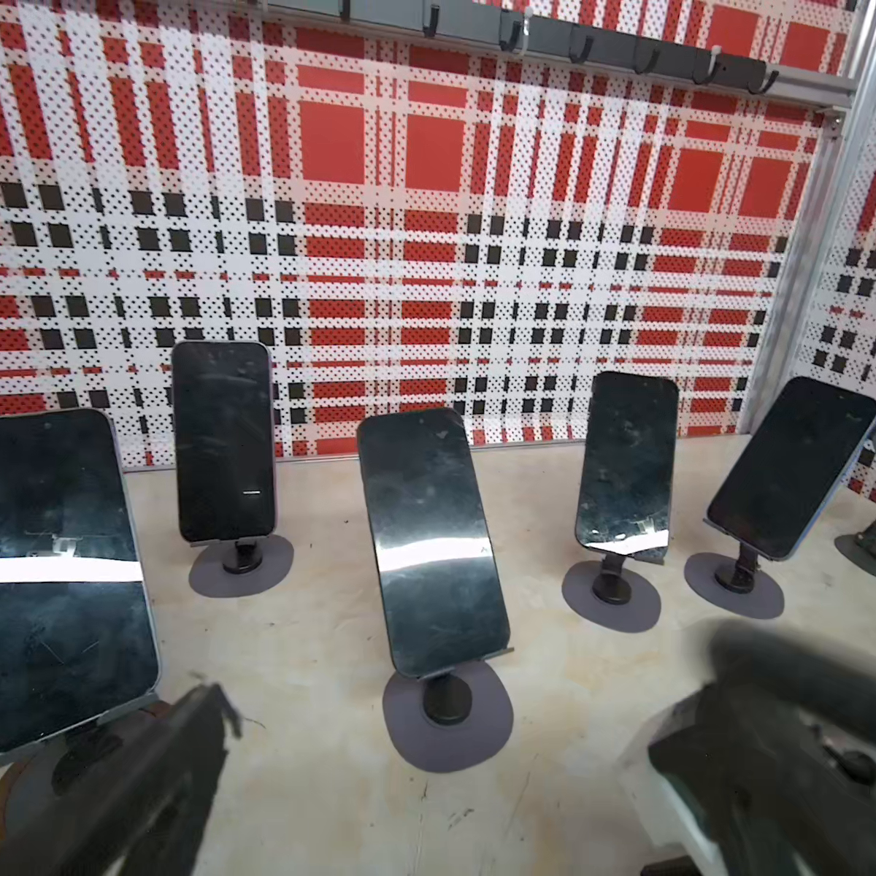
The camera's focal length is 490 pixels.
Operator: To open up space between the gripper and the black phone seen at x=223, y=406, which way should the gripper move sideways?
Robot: right
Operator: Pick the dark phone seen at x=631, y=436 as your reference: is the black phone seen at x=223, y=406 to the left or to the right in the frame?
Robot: left
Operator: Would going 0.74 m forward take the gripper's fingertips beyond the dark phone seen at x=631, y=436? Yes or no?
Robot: yes
